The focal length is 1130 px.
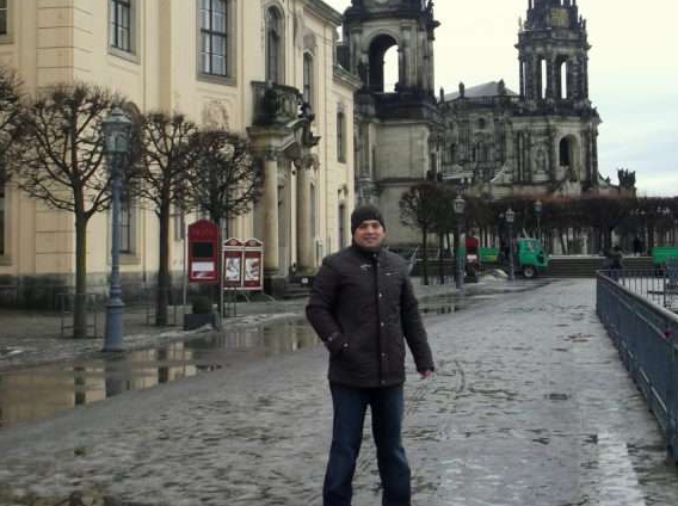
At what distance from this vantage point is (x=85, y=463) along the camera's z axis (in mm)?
8731

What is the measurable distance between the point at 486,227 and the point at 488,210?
343 centimetres

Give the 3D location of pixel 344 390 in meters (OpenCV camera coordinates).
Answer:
(0.03, 0.78, 6.45)

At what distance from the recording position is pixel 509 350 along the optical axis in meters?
18.1

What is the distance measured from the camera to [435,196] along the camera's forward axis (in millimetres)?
57140

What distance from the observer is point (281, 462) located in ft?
28.2

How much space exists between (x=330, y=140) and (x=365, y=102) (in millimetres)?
27309

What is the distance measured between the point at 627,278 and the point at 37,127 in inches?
702

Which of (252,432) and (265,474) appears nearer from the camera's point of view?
(265,474)

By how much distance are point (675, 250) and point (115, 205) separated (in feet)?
180

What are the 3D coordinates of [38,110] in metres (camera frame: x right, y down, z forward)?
(-5.83, -2.78, 22.03)

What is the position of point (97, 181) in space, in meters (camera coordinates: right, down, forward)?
(-5.64, -1.67, 26.54)

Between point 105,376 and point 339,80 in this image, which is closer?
point 105,376

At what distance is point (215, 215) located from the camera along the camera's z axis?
91.4 ft

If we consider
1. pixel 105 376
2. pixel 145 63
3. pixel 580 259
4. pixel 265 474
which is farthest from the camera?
pixel 580 259

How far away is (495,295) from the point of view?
41.0 metres

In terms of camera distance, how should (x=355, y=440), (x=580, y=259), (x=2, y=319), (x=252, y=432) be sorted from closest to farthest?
(x=355, y=440)
(x=252, y=432)
(x=2, y=319)
(x=580, y=259)

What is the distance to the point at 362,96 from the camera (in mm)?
75581

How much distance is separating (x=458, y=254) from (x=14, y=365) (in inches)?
1210

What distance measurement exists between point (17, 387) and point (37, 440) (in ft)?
13.2

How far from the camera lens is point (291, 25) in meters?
40.9

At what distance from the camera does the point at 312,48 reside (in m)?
45.6

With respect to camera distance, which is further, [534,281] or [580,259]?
[580,259]
